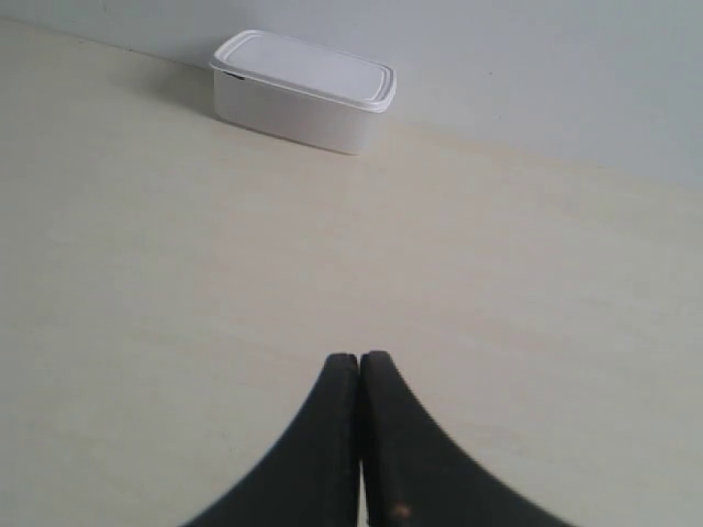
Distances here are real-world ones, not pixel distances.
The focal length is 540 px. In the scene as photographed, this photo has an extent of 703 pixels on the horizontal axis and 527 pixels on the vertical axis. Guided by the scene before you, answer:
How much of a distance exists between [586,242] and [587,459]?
254 millimetres

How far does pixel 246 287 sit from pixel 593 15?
454mm

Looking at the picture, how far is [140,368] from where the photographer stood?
317 mm

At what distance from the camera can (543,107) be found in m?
0.632

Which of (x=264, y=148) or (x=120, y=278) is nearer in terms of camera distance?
(x=120, y=278)

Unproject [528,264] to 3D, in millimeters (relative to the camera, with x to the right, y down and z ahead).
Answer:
(158, 19, 481)

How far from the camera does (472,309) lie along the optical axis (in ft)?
1.374

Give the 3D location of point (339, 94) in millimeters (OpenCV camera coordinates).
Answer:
(-10, -145, 532)

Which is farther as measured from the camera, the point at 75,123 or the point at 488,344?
the point at 75,123

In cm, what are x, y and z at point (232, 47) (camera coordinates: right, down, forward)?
(-12.3, -20.3, 56.7)

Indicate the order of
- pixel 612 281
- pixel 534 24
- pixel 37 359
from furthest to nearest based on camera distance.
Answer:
pixel 534 24 → pixel 612 281 → pixel 37 359

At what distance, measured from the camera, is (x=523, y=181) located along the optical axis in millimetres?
605

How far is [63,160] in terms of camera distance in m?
0.461

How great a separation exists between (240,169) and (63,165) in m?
0.146

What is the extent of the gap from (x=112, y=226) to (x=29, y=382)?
14.2cm

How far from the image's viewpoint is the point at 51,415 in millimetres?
285

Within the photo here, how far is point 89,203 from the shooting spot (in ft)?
1.393

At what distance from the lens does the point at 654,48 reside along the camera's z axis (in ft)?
1.885

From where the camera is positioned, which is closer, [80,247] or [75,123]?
[80,247]

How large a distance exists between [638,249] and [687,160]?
0.628 feet

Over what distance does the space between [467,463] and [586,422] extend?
324 mm

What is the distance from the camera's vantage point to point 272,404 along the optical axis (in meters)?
0.317

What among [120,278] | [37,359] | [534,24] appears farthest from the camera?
[534,24]
